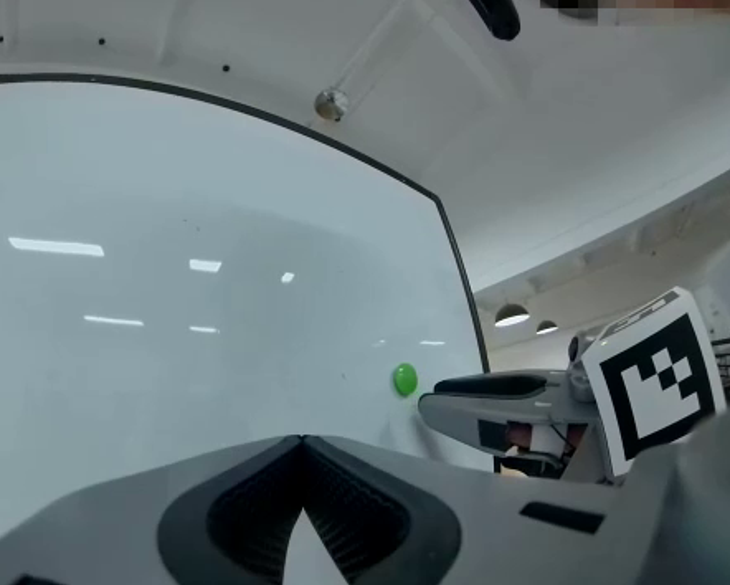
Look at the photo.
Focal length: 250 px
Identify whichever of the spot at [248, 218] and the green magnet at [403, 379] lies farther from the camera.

The green magnet at [403, 379] is farther.

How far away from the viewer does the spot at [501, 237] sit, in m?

That's 2.173 m.

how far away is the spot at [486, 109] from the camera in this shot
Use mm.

Roughly 2257 mm from the viewpoint.

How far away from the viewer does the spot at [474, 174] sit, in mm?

Close to 2418 mm.

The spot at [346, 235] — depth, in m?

About 0.262 m from the camera.

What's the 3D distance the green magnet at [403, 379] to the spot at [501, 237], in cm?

234.5 cm or so.

